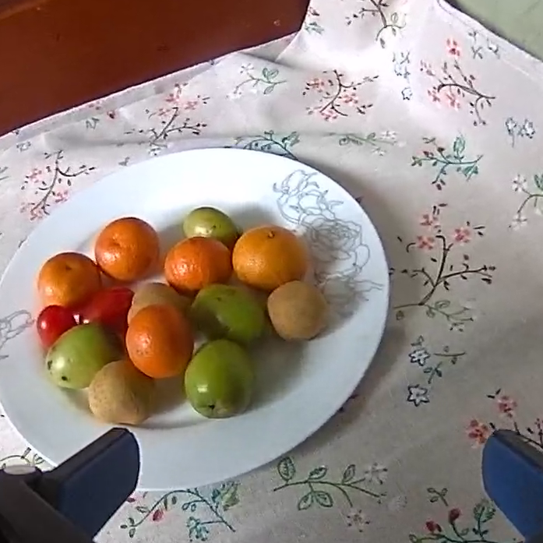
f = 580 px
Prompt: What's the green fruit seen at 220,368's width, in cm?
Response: 3

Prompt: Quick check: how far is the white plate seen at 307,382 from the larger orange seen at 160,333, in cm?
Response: 7

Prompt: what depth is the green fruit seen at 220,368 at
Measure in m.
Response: 0.23

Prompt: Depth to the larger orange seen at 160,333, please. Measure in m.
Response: 0.23

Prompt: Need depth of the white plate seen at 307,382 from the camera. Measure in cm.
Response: 25

